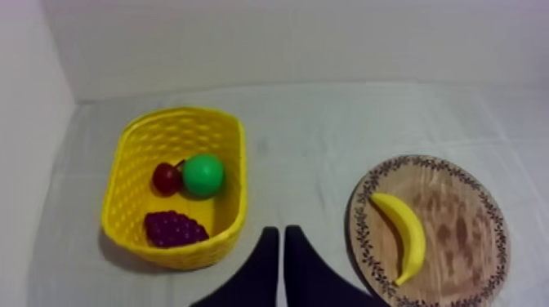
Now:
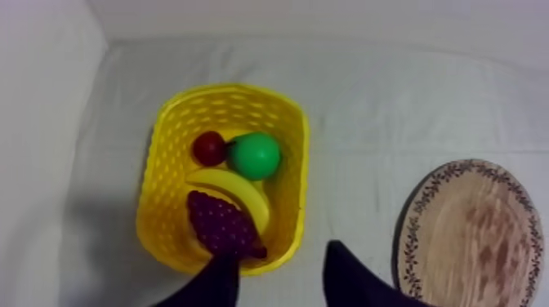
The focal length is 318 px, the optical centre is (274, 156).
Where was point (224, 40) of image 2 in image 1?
[176, 94]
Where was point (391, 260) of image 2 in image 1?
[346, 248]
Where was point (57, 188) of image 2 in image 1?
[30, 217]
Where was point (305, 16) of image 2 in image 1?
[241, 66]
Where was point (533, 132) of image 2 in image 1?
[464, 126]
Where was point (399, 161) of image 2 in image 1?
[336, 166]
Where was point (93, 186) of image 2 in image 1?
[63, 217]
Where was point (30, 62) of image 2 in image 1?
[15, 99]
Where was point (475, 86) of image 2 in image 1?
[399, 99]
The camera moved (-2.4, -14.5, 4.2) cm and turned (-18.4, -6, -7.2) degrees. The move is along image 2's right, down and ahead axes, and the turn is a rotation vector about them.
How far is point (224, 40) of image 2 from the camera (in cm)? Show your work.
In image 1: (176, 94)
Lens distortion: too large to triangulate
Estimated depth ~ 56.3 cm
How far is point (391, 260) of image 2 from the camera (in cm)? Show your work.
In image 1: (346, 248)
Lens distortion: too large to triangulate
Estimated depth ~ 42.6 cm
